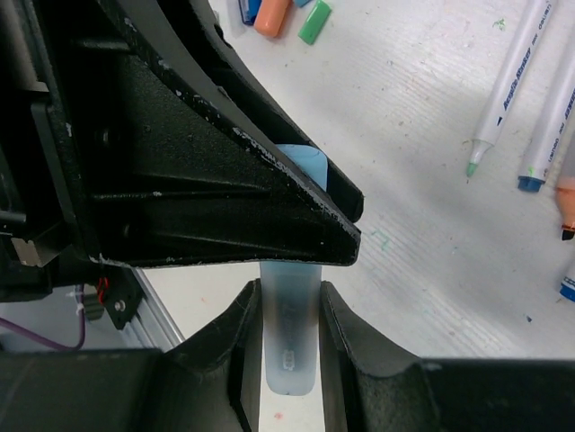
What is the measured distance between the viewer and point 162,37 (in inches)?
3.32

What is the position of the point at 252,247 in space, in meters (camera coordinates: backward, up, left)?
(-0.114, -0.008, 0.013)

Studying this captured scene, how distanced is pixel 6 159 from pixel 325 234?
0.087m

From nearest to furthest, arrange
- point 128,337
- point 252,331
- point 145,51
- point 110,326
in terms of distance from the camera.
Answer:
point 145,51, point 252,331, point 128,337, point 110,326

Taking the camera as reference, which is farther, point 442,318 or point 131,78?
point 442,318

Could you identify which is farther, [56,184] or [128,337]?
[128,337]

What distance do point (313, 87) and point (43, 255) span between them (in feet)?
0.766

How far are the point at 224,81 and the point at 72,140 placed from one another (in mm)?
51

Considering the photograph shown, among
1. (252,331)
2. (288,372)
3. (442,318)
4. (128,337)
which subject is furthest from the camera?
(128,337)

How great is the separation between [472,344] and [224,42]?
8.23 inches

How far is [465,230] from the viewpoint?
0.214 meters

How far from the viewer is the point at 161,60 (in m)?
0.080

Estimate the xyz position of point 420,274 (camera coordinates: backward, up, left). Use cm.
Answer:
(-23.0, -3.4, -8.2)

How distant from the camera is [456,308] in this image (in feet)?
0.711

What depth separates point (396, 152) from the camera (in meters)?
0.241

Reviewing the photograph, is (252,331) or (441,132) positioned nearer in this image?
(252,331)

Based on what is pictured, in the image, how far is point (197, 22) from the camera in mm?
110

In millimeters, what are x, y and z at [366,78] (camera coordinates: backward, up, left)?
(-254, 103, -52)

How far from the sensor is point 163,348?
0.398 m

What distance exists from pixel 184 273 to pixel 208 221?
0.290 meters

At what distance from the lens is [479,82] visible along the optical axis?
8.27 inches

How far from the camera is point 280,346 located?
143 mm

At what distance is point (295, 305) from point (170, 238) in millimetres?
52
